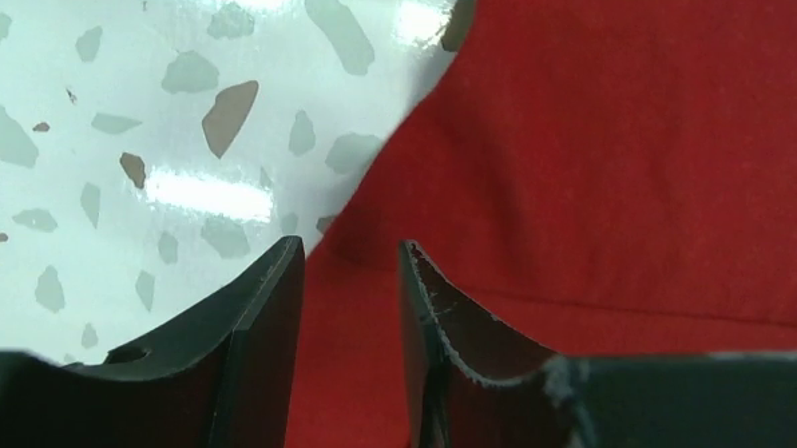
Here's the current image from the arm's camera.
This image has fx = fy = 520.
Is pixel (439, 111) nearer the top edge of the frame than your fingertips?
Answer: Yes.
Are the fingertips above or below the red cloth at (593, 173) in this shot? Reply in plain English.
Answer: The fingertips appear below the red cloth at (593, 173) in the shot.
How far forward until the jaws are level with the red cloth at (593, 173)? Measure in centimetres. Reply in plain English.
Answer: The gripper's remaining advance to be level with the red cloth at (593, 173) is 3.3 centimetres.
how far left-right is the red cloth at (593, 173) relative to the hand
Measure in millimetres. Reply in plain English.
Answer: The sideways correction needed to align the end effector with the red cloth at (593, 173) is 81 millimetres to the right.
